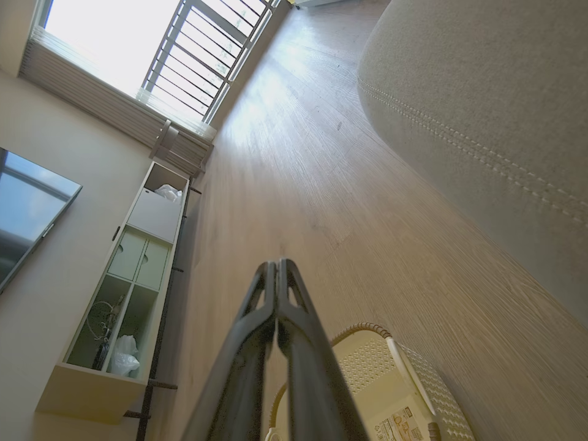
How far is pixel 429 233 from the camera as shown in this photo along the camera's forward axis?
63.2 cm

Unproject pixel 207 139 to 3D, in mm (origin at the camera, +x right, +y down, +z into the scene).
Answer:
(-966, -909, 3344)

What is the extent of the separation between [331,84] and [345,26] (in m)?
0.42

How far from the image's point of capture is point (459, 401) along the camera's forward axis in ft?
1.50

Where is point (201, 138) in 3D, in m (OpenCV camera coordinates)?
(-1.005, -0.889, 3.244)

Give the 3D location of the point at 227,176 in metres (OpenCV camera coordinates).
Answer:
(-0.504, -0.335, 2.269)

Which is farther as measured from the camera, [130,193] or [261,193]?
[130,193]

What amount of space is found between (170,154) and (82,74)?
3.673 feet

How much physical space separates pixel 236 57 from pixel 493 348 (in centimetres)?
358.8

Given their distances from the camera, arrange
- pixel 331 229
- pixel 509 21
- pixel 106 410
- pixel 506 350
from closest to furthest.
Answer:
1. pixel 509 21
2. pixel 506 350
3. pixel 331 229
4. pixel 106 410

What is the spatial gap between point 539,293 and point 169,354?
168.0cm

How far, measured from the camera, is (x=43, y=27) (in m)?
2.75

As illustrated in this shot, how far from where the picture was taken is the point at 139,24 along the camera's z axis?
2918mm

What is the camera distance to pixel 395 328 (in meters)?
0.60

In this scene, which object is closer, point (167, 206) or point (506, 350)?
point (506, 350)

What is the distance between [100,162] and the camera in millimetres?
2566

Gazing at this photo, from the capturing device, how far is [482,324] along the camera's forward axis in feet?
1.58

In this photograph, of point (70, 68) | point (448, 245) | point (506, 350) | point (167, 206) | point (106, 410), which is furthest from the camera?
point (70, 68)

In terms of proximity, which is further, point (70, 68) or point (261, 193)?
point (70, 68)

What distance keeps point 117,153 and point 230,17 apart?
1.83m

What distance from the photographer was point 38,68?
8.904 feet

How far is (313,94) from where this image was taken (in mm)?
1505

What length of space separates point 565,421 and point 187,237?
7.970 ft
